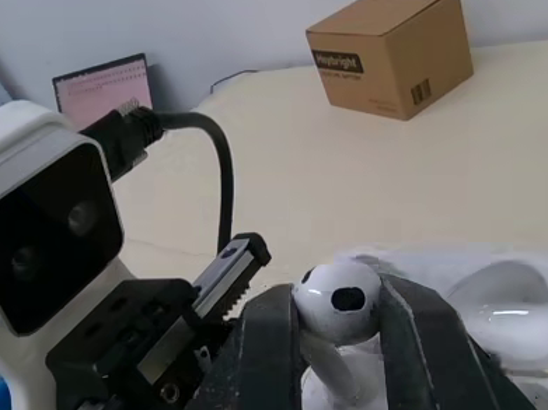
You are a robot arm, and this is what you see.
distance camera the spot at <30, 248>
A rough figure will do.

about 5 inches

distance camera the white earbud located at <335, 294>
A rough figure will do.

about 4 inches

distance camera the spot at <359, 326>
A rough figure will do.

about 4 inches

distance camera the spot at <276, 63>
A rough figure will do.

about 33 inches

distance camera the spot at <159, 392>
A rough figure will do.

about 6 inches

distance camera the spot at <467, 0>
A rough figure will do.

about 24 inches

